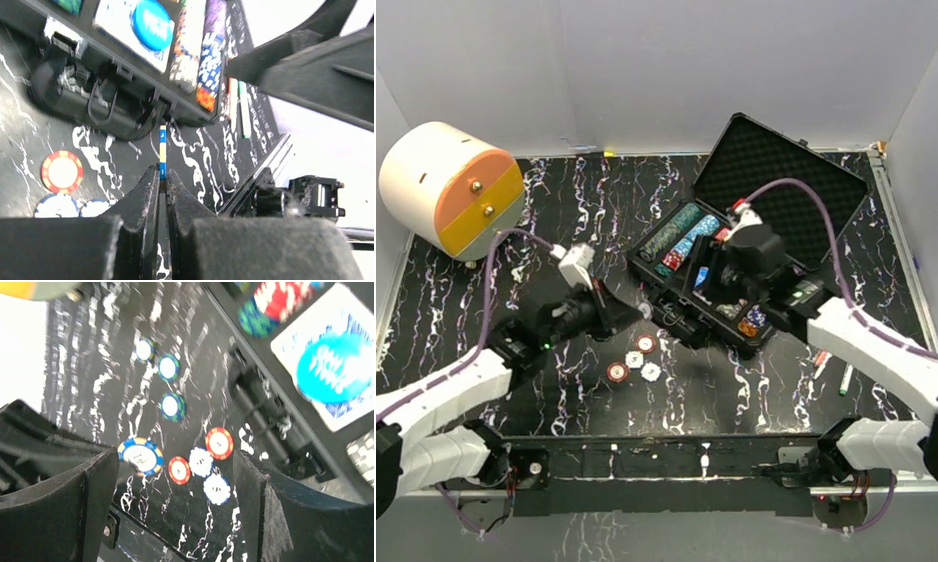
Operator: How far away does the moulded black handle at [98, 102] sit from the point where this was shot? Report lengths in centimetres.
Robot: About 25.2cm.
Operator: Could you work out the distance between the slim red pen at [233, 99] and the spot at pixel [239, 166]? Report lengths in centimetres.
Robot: About 13.2cm.
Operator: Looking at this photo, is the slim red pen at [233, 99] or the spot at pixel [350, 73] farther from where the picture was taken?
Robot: The slim red pen at [233, 99].
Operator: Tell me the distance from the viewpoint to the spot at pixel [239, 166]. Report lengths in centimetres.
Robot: About 50.4cm.
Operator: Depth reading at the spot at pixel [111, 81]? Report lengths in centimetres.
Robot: About 25.3cm.
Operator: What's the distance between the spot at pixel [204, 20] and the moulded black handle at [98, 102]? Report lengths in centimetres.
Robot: About 21.3cm.
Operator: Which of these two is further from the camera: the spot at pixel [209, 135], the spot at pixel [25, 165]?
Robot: The spot at pixel [209, 135].
